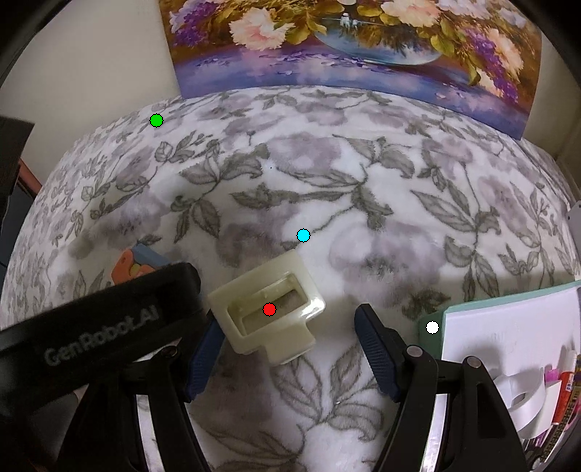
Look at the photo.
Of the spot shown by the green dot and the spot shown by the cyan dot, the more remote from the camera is the spot shown by the green dot.
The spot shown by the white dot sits 9 centimetres from the camera.
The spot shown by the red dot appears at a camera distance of 12 centimetres.
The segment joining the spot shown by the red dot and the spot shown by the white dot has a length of 9 centimetres.
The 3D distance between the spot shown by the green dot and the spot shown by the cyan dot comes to 32 centimetres.
